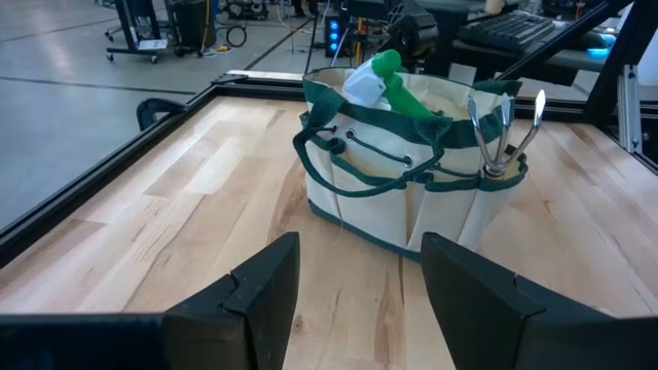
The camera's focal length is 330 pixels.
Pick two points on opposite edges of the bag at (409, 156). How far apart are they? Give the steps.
True span ≈ 18.1 cm
Edge pixels: (402, 254), (416, 75)
Span in the image = sqrt((416 - 402)^2 + (254 - 75)^2) = 180 px
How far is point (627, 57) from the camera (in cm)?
54.9
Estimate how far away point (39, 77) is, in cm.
330.2
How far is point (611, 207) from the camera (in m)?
0.41
